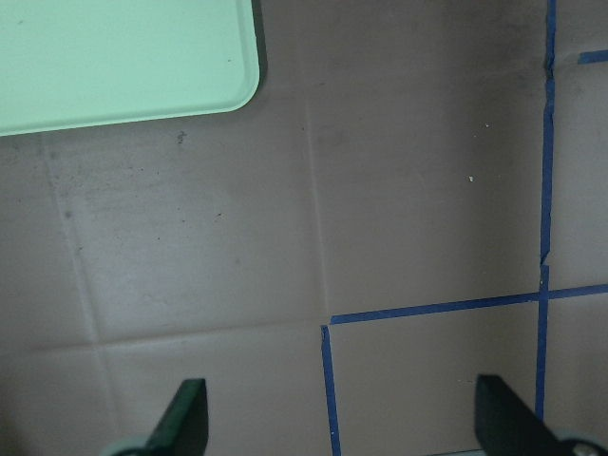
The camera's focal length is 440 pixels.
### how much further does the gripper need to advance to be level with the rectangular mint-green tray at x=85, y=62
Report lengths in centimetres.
Roughly 25.1 cm.

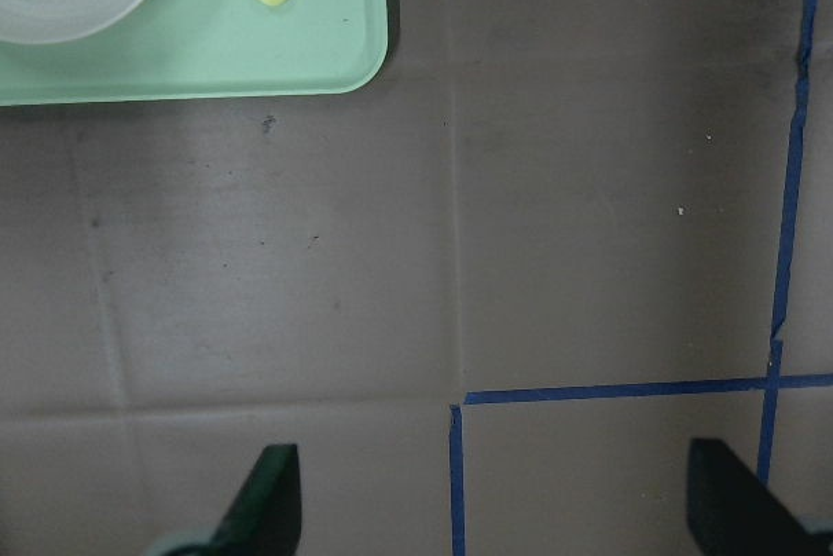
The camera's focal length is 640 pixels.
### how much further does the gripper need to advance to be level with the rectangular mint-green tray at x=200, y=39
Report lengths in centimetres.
Roughly 25.5 cm.

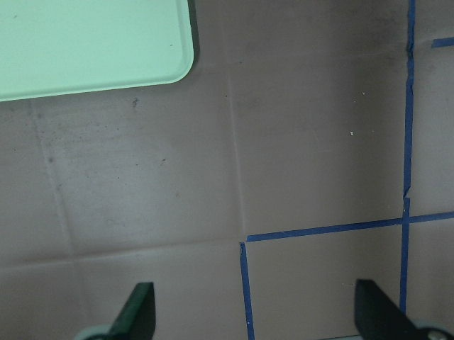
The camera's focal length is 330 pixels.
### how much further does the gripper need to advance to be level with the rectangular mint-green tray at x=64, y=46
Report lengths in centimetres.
Roughly 25.1 cm.

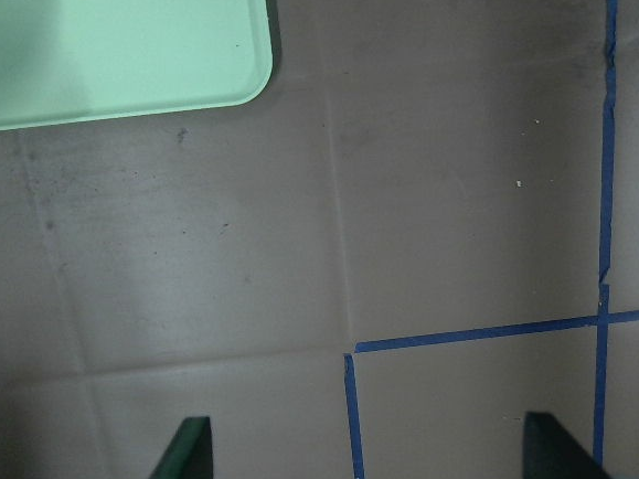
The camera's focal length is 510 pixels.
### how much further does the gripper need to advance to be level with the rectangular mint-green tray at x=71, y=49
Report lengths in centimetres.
Roughly 25.0 cm.

